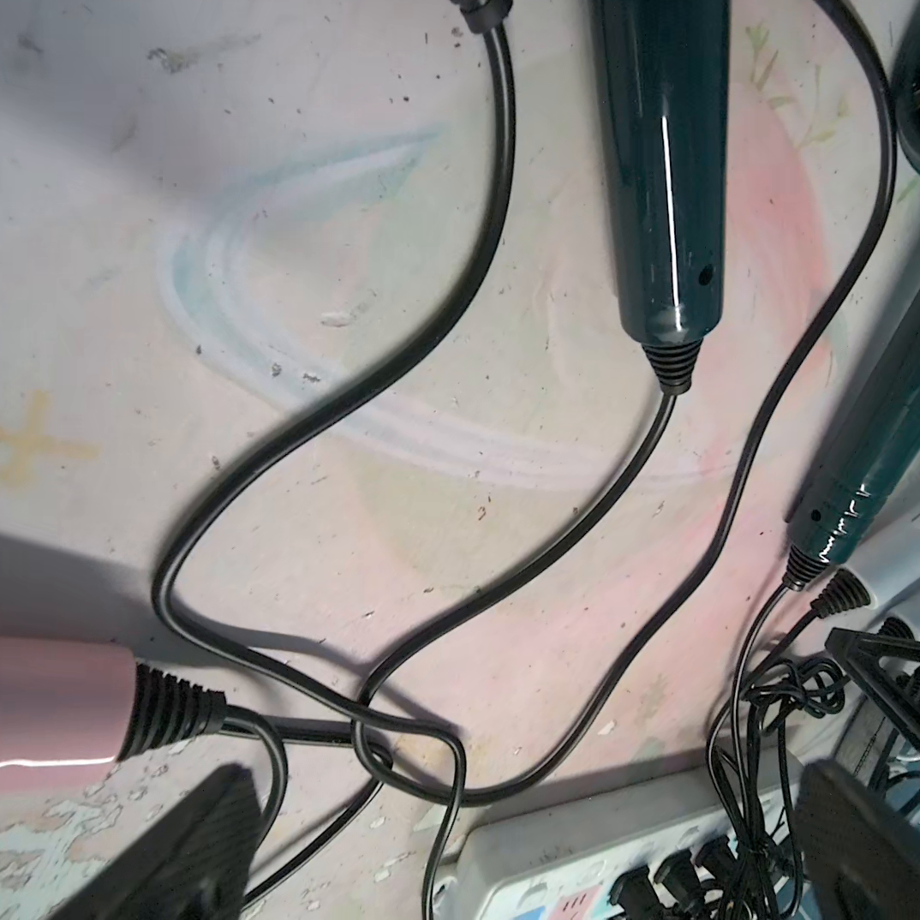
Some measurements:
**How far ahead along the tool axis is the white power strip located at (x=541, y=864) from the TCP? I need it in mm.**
The approach depth from the fingertips to the white power strip located at (x=541, y=864) is about 107 mm.

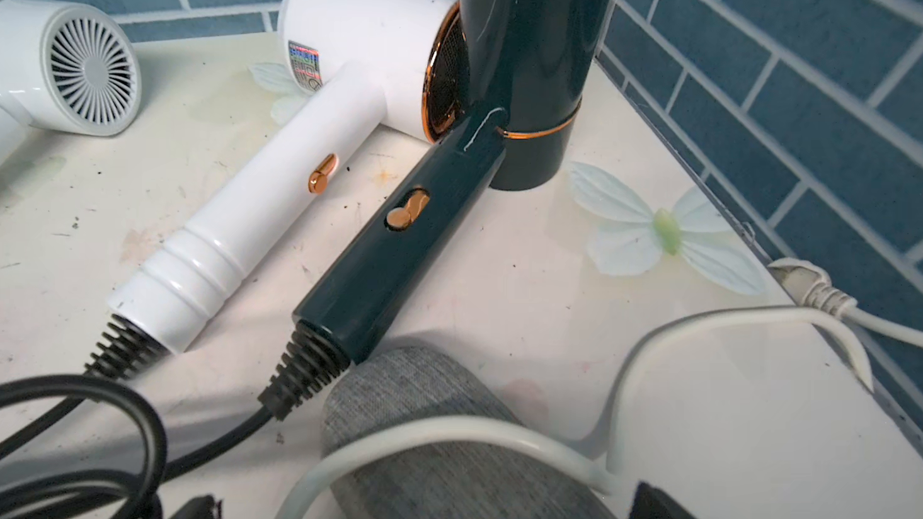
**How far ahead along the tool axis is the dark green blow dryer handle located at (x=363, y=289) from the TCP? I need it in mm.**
The approach depth from the fingertips to the dark green blow dryer handle located at (x=363, y=289) is about 69 mm.

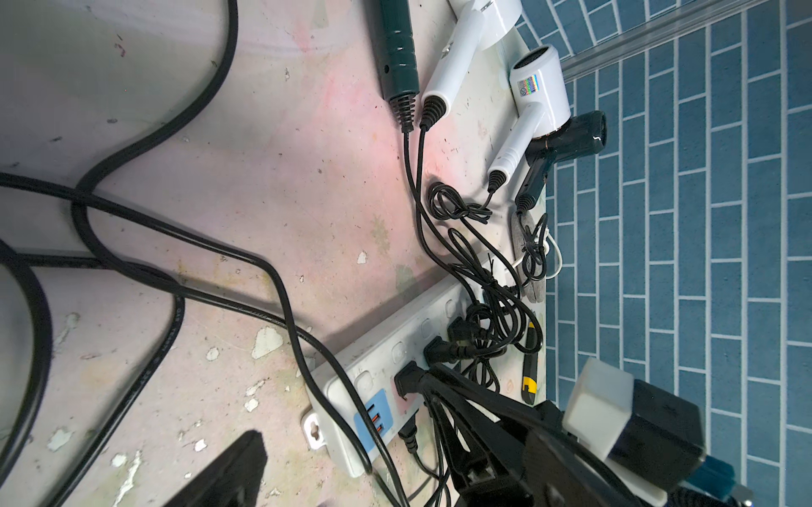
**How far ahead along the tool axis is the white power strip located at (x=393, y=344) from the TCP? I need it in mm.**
The approach depth from the fingertips to the white power strip located at (x=393, y=344) is about 120 mm.

